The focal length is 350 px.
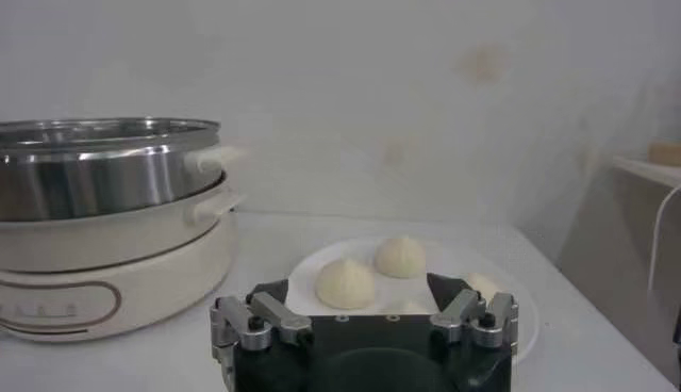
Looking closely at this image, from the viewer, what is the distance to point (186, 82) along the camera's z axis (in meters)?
0.73

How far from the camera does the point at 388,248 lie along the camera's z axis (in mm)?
540

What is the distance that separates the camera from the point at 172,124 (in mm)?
567

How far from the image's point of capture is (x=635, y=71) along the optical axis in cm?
64.3

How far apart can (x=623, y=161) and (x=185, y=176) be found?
746mm

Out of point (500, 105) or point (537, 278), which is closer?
point (537, 278)

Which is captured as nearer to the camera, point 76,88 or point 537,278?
point 537,278

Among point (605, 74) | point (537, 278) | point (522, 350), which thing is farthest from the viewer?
point (605, 74)

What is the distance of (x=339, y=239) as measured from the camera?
0.66 m

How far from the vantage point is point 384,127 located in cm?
71.4

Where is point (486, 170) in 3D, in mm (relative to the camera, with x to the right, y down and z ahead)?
(295, -65, 720)

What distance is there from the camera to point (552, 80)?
0.66m

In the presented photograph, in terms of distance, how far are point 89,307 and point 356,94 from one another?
0.55 metres

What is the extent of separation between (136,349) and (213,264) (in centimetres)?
12.6

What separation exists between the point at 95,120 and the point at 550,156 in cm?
82.7

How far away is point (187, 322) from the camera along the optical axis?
0.43m

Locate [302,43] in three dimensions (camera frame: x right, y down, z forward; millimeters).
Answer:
(-80, -312, 685)

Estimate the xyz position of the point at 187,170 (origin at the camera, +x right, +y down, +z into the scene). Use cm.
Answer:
(-17.4, -3.5, 39.2)

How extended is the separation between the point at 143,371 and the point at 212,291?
143 millimetres

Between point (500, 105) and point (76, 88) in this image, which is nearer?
point (500, 105)

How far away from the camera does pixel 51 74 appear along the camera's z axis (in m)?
0.75

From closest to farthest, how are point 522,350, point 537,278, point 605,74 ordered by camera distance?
point 522,350 < point 537,278 < point 605,74

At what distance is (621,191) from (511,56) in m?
0.36
